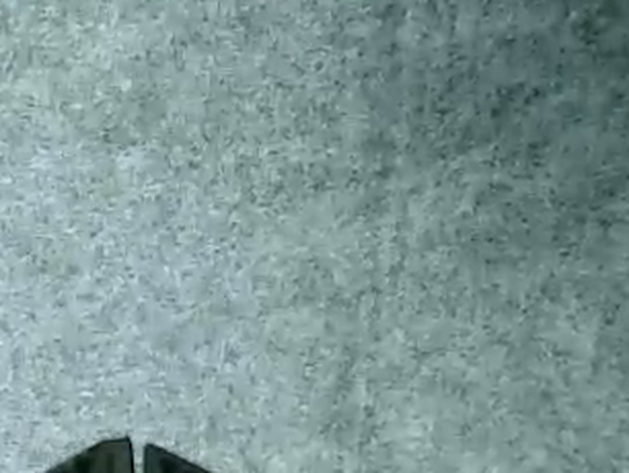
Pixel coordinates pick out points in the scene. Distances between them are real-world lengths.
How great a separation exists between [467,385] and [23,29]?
137 mm

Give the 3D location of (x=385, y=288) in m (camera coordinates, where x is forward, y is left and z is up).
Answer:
(0.224, -0.017, -0.013)

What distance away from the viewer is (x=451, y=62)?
0.717 ft

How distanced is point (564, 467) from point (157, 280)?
4.16 inches

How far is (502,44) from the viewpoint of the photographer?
217 millimetres

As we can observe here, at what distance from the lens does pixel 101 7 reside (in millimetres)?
223

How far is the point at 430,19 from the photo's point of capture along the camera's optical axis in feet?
0.715

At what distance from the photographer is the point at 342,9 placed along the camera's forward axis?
0.718 feet

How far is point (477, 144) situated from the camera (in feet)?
0.720

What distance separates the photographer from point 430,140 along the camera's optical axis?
220mm

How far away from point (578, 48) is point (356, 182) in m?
0.055

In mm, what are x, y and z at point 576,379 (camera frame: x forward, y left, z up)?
(221, -59, -33)

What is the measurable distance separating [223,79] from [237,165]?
0.020 meters

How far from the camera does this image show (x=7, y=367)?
234 mm

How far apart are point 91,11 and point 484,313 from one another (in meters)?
0.118

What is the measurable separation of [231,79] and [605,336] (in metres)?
0.104

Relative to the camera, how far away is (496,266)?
0.726 feet

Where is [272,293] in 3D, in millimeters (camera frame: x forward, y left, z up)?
(226, 10, -14)
